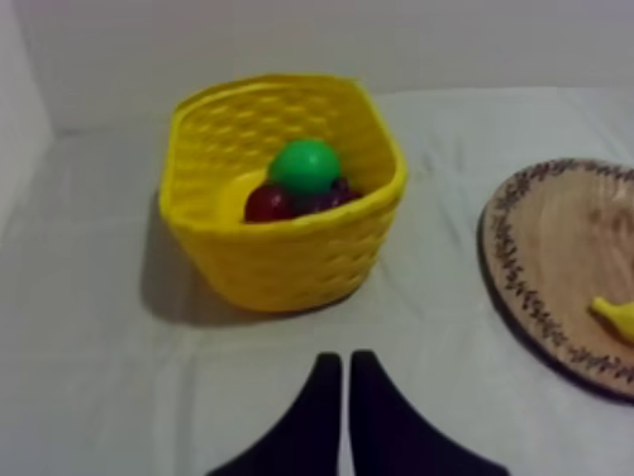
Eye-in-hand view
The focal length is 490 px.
With a close-up lens at one fixed working distance, which of the yellow basket at column 287, row 265 or the green fruit at column 305, row 163 would take less scanning to image completely? Return JSON.
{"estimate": "the green fruit"}
For the sentence 'the yellow basket at column 287, row 265 is ___ than the green fruit at column 305, row 163', which word would give a wrong statement, bigger or smaller? Return JSON.
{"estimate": "smaller"}
